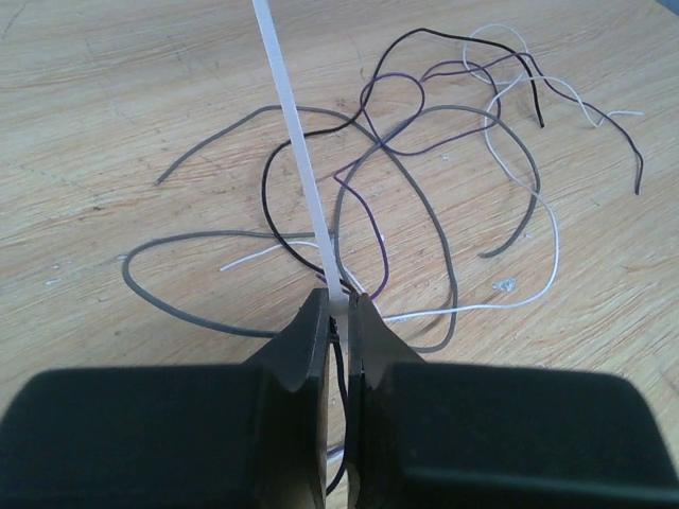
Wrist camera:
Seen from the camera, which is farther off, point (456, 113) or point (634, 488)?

point (456, 113)

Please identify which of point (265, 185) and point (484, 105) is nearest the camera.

point (265, 185)

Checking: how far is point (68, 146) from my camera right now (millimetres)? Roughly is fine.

269

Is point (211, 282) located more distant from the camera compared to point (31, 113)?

nope

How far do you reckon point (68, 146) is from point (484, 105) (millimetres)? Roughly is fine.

317

